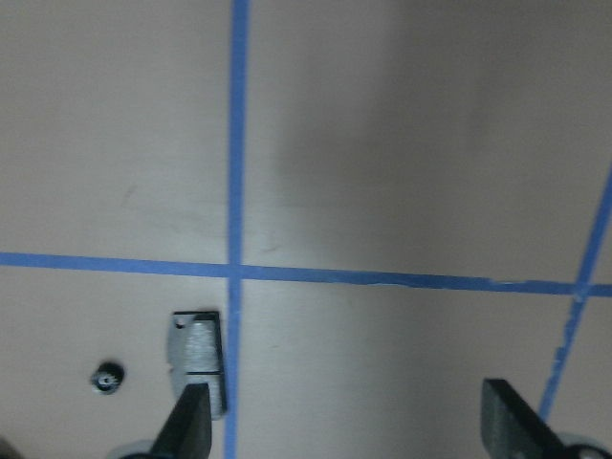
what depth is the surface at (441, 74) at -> Close to 26.0 cm.
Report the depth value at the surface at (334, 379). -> The camera is 33.3 cm from the surface at (334, 379).
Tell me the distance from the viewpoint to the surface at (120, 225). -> Its depth is about 29.5 cm.
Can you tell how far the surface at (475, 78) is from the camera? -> Roughly 26.1 cm from the viewpoint.
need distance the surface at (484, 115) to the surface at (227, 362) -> They're about 24.4 cm apart.
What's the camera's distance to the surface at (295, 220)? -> Roughly 29.2 cm from the viewpoint.
